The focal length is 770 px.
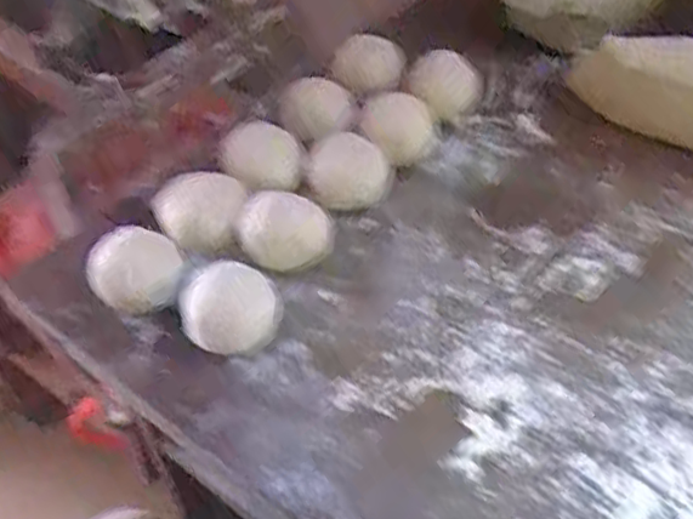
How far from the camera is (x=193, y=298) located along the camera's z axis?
424 mm

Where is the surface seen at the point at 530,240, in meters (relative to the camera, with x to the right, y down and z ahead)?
(0.114, -0.012, 0.475)

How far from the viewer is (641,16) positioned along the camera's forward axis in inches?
24.27

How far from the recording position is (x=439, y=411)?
39.5 centimetres

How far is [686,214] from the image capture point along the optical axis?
486 mm

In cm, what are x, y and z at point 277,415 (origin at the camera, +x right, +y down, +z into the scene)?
(-3.6, 8.1, 40.0)

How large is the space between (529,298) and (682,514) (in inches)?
5.49

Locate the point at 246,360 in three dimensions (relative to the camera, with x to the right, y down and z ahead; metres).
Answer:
(-0.055, 0.056, 0.422)

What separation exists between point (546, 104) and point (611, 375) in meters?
0.252

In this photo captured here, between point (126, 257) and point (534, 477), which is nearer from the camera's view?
point (534, 477)

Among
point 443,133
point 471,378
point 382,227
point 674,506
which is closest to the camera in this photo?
point 674,506

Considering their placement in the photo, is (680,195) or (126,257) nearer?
(126,257)

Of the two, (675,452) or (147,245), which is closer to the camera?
(675,452)

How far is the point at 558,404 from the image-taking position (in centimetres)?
39.6

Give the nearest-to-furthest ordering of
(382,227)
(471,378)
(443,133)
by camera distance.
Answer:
(471,378)
(382,227)
(443,133)

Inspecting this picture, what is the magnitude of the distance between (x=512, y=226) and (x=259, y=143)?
0.167 m

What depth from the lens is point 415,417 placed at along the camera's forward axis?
15.53 inches

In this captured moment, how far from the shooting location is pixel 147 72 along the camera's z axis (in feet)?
1.757

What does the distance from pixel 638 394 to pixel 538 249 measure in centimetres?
11.0

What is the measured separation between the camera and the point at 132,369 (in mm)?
427

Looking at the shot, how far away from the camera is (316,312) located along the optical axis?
0.438 metres

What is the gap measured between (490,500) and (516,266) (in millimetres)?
151

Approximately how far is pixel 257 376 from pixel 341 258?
92 mm
